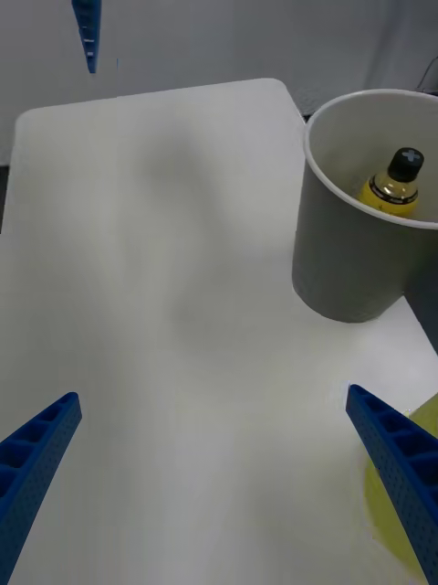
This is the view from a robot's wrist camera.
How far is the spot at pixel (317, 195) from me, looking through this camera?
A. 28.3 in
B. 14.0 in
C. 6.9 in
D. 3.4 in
B. 14.0 in
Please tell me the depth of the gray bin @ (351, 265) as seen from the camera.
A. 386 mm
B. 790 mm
A. 386 mm
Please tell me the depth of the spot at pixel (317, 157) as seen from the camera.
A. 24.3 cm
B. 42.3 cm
B. 42.3 cm
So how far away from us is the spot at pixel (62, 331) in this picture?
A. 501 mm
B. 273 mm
A. 501 mm
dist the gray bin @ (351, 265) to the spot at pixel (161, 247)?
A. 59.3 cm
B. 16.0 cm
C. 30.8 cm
C. 30.8 cm
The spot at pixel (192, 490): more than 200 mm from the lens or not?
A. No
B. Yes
B. Yes
